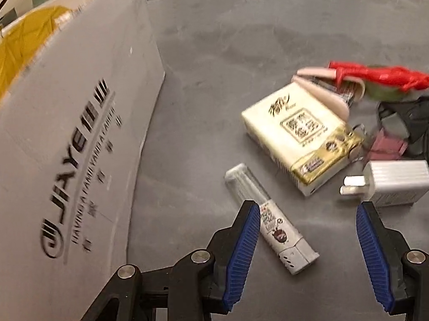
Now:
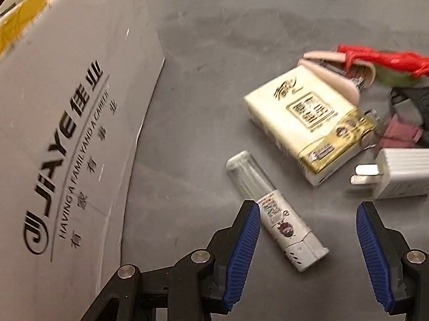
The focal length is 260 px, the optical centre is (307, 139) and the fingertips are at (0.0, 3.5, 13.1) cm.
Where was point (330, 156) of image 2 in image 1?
[320, 169]
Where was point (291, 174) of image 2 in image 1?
[285, 185]
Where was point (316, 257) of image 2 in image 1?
[307, 261]
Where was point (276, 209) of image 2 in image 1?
[271, 217]
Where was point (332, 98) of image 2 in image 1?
[322, 114]
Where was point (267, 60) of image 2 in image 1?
[263, 76]
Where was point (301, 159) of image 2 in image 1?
[293, 171]
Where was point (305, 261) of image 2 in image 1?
[298, 265]
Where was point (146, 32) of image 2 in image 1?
[148, 49]
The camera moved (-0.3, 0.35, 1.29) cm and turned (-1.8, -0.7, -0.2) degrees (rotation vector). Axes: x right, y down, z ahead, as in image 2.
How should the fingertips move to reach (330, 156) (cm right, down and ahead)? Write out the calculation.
Same point in image 1: (320, 169)
Lens distortion: small
With the camera's turn undone = (320, 169) rotated by (1.8, 0.7, 0.2) degrees = (323, 161)
Shift in x = 323 - 330 = -7 px, too small to triangulate
Depth ≈ 14.5 cm
Right of the camera = (x - centre x) * depth / focal length = (330 - 307) * 14.5 / 260 = 1.3 cm
Down from the camera = (y - centre y) * depth / focal length = (156 - 139) * 14.5 / 260 = 0.9 cm
From the fingertips = (right, down, depth) - fingertips = (1.3, 0.9, 14.5) - (0.0, 3.5, 13.1) = (1.3, -2.6, 1.4) cm
Would the fingertips close on that exact spot? no
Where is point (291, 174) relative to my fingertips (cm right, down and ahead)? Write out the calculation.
Same point in image 1: (285, 185)
Lens distortion: small
With the camera's turn undone = (285, 185) rotated by (1.8, 0.7, 0.2) degrees = (288, 177)
Shift in x = 288 - 291 = -3 px, too small to triangulate
Depth ≈ 16.3 cm
Right of the camera = (x - centre x) * depth / focal length = (291 - 307) * 16.3 / 260 = -1.0 cm
Down from the camera = (y - centre y) * depth / focal length = (174 - 139) * 16.3 / 260 = 2.2 cm
From the fingertips = (right, down, depth) - fingertips = (-1.0, 2.2, 16.3) - (0.0, 3.5, 13.1) = (-1.0, -1.3, 3.2) cm
Would the fingertips close on that exact spot? no
